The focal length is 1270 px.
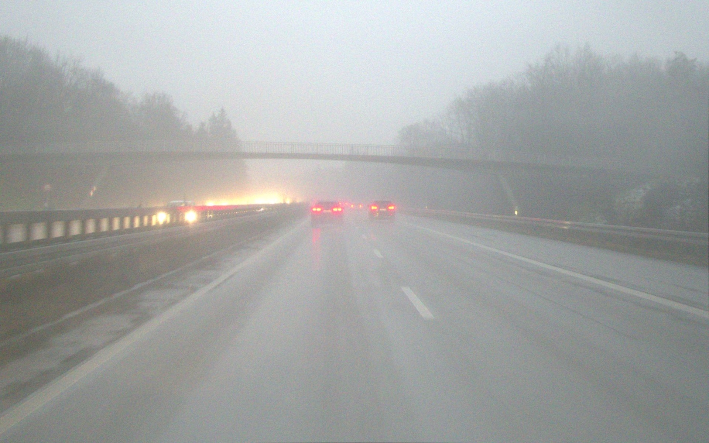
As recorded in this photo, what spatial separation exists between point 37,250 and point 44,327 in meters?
5.56

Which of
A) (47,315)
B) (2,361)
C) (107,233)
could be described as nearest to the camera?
(2,361)

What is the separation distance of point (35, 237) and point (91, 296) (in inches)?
66.5

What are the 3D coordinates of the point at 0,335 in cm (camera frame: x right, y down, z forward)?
(-343, 115, 1234)

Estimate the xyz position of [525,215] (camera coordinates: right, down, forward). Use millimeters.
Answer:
(9173, -86, 67062)

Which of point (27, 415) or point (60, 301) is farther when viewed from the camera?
point (60, 301)

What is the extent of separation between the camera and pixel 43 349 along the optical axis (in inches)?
504

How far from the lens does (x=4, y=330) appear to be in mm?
12874

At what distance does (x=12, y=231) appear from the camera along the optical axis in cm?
1722

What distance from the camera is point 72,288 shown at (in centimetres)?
1826

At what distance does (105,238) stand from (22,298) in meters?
7.63

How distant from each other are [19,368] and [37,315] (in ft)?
10.5

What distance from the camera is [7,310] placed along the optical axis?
14.6 m

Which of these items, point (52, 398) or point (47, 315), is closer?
point (52, 398)

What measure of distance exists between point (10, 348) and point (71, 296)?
197 inches

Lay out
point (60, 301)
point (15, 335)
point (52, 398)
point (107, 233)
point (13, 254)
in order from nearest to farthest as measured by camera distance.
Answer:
point (52, 398) < point (15, 335) < point (60, 301) < point (13, 254) < point (107, 233)

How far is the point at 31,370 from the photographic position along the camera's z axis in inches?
452

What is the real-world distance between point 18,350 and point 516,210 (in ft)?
185

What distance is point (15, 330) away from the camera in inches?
512

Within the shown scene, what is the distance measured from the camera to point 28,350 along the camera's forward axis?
483 inches

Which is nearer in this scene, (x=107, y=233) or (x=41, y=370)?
(x=41, y=370)

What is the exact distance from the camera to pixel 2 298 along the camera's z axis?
53.0ft

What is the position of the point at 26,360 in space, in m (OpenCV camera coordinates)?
(-3.05, 1.34, 11.87)
